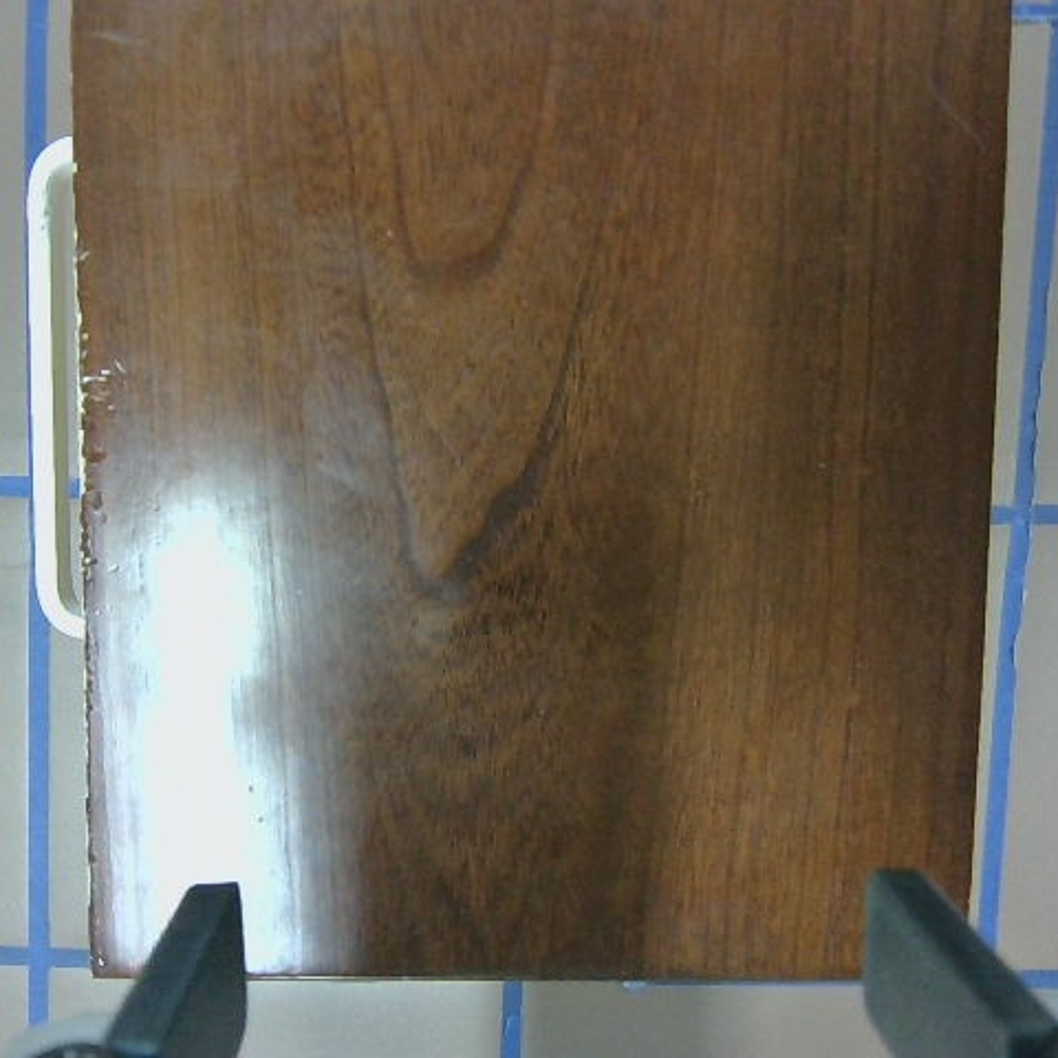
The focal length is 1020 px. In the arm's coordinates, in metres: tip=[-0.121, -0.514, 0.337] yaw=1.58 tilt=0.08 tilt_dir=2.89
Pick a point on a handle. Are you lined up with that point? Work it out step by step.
Handle: at (56, 159)
Where the gripper would land: (504, 709)
Gap right in the image: about -0.143 m
Gap up in the image: about 0.176 m
Image right, in the arm's axes = (cos(yaw), sin(yaw)) = (cos(1.58), sin(1.58)) = (-0.009, 1.000)
Image up, in the arm's axes = (-sin(yaw), cos(yaw)) = (-1.000, -0.009)
Move = gap right * image right + gap up * image up = -0.143 * (-0.009, 1.000) + 0.176 * (-1.000, -0.009) = (-0.175, -0.145) m
Goal = tip + move = (-0.121, -0.514) + (-0.175, -0.145) = (-0.296, -0.659) m
Length of the move = sqrt((-0.175)^2 + (-0.145)^2) = 0.227 m
Lined up (within 0.02 m)? 0.227 >= 0.02, so no
